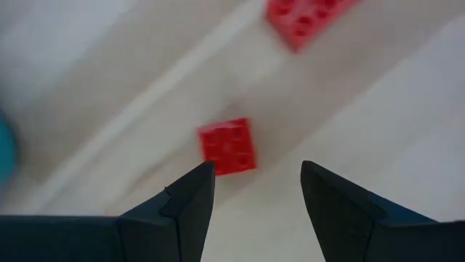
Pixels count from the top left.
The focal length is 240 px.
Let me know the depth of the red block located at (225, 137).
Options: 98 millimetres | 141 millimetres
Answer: 141 millimetres
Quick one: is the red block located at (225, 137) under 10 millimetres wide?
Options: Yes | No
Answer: No
